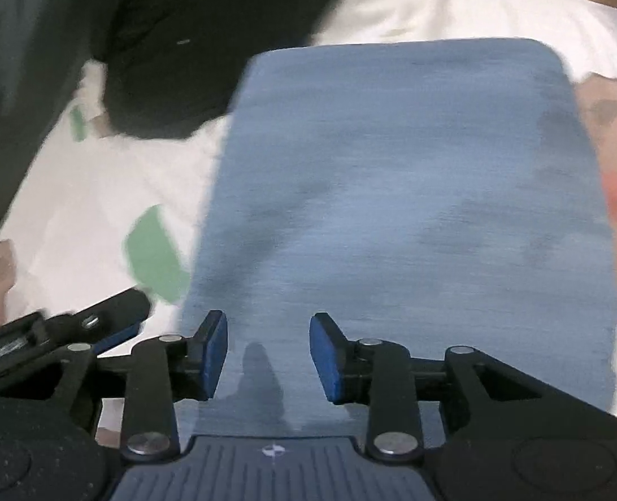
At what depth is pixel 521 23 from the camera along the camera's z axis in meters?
0.303

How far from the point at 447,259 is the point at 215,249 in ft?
0.440

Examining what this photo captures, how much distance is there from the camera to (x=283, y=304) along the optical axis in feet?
0.753

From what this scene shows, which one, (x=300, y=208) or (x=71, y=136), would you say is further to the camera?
(x=71, y=136)

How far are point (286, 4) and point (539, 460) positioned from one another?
0.347m

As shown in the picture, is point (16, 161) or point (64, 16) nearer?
point (64, 16)

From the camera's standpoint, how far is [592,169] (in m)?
0.212

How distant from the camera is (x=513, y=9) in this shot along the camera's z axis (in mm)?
311

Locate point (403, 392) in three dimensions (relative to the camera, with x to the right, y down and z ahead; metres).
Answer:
(0.018, 0.027, 0.076)

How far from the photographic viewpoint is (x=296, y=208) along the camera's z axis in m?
0.243

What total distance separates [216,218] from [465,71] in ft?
0.614

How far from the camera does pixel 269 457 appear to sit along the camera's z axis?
0.056 m

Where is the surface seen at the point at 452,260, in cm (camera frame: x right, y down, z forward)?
(7.7, 0.6, 21.6)

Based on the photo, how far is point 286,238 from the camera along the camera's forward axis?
24.0cm

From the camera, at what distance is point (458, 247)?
21.7cm

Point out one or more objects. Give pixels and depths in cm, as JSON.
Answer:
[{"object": "folded blue garment", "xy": [405, 201], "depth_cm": 23.0}, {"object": "bed sheet", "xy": [478, 9], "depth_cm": 31.8}]

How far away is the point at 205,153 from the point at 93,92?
193 millimetres

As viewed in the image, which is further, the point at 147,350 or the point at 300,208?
the point at 300,208
